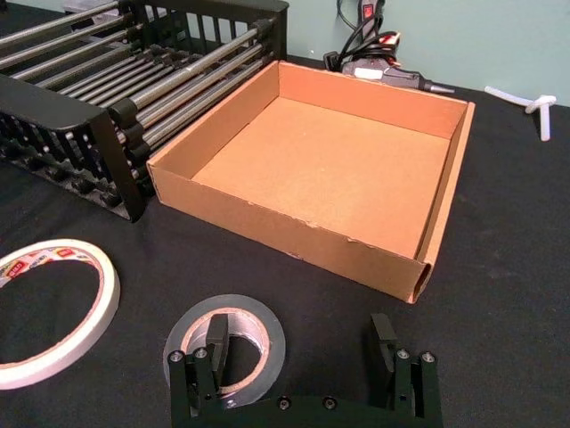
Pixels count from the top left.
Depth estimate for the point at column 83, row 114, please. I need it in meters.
around 0.202 meters
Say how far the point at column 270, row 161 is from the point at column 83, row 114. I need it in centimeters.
around 15.2 centimeters
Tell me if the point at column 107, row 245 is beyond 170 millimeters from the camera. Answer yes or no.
yes
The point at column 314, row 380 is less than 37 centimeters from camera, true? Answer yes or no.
yes
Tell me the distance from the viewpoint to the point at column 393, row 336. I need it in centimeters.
around 16.4 centimeters
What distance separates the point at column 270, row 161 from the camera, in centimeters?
around 31.2 centimeters
